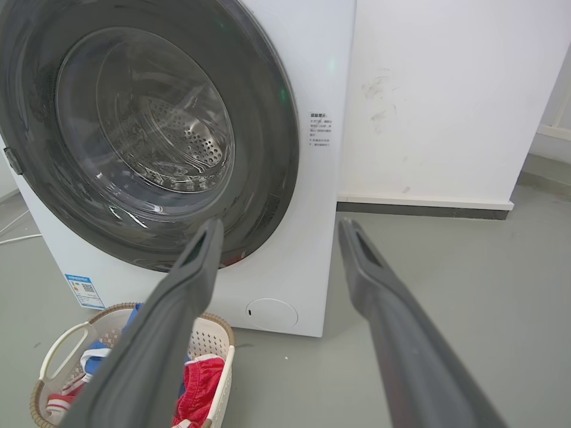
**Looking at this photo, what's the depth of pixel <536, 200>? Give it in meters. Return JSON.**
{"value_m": 1.219}

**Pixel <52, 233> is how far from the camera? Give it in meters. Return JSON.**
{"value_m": 0.591}

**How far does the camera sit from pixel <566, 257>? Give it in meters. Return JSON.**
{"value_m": 0.920}

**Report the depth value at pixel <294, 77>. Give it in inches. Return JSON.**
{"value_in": 14.9}

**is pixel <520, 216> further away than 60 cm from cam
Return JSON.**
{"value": true}

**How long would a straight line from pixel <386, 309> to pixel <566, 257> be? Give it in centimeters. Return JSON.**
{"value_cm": 120.7}

